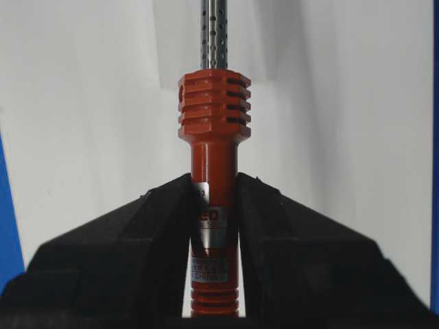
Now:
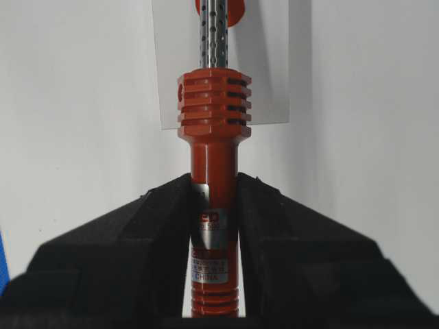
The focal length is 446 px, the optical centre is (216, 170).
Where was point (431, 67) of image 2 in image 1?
[405, 34]
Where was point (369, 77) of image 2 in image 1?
[349, 44]
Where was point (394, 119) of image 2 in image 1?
[374, 82]
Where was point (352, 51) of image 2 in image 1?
[333, 20]
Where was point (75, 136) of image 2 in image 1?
[82, 102]
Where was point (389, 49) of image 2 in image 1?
[367, 18]
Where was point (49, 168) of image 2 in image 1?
[58, 132]
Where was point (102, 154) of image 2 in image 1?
[107, 119]
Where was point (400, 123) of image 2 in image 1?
[380, 86]
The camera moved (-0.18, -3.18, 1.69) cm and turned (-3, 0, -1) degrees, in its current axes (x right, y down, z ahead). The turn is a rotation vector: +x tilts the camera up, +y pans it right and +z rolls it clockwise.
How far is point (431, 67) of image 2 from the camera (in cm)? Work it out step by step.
Same point in image 1: (405, 34)
Lens distortion: small
Corrected for the turn = (405, 34) rotated by (3, 0, 1) degrees = (411, 11)
Shift in y = 11 − 67 = -56 px
Pixels from centre = 11 − 170 = -159 px
Depth = (focal length × move down − pixels from centre × move ahead) / shift = (446 × (-3.18) − (-159) × 1.69) / (-56) = (-1418.28 − (-268.71)) / (-56) = -1149.57 / (-56) = 20.5 cm
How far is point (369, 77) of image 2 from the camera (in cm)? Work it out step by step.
Same point in image 1: (349, 44)
Lens distortion: small
Corrected for the turn = (349, 44) rotated by (3, 0, 1) degrees = (354, 21)
Shift in y = 21 − 77 = -56 px
Pixels from centre = 21 − 170 = -149 px
Depth = (focal length × move down − pixels from centre × move ahead) / shift = (446 × (-3.18) − (-149) × 1.69) / (-56) = (-1418.28 − (-251.81)) / (-56) = -1166.47 / (-56) = 20.8 cm
